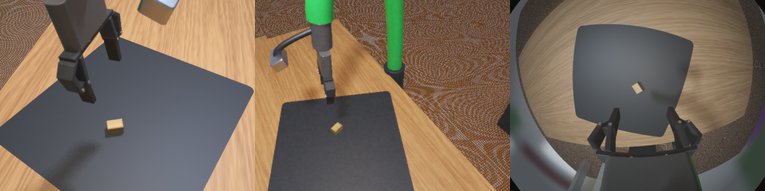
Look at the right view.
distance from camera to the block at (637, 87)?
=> 0.29 m
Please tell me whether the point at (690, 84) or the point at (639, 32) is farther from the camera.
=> the point at (690, 84)
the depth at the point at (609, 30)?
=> 0.25 m
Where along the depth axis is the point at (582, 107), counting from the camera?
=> 0.36 m
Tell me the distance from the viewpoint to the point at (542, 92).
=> 0.36 m
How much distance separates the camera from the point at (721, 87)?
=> 0.28 m
